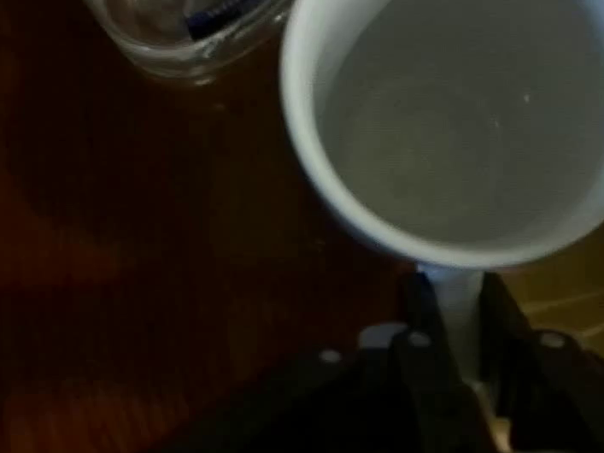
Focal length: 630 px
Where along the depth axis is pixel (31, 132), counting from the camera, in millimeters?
272 mm

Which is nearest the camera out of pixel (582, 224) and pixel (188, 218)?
pixel (582, 224)

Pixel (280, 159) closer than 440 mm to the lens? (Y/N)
Y

